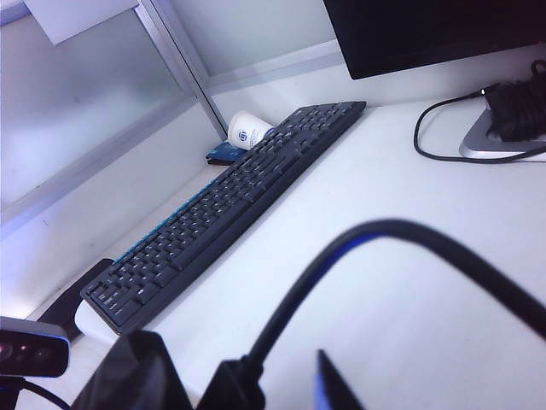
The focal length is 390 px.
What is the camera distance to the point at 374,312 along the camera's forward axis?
0.926 ft

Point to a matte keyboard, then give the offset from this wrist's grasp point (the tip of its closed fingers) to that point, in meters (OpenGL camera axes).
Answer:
(231, 206), offset (-0.048, 0.034, -0.379)

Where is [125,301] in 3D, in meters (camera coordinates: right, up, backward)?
(-0.158, -0.101, -0.404)

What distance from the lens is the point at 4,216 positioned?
632 millimetres

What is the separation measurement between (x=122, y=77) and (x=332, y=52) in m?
0.424

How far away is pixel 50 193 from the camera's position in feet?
2.208

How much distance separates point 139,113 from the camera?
31.18 inches

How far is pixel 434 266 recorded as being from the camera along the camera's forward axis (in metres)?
0.292

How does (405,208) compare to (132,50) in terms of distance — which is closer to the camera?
(405,208)

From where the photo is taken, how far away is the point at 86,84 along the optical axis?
72.0 centimetres

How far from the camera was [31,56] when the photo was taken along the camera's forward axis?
2.161 feet

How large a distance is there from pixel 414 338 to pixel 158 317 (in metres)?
0.254

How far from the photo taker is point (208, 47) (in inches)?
30.89

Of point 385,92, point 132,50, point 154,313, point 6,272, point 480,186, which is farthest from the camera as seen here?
point 132,50

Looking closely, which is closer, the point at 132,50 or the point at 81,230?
the point at 81,230

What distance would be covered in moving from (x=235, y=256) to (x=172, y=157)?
460 mm

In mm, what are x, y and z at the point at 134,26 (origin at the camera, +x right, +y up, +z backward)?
(-282, 347, -765)

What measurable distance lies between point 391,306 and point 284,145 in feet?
1.085
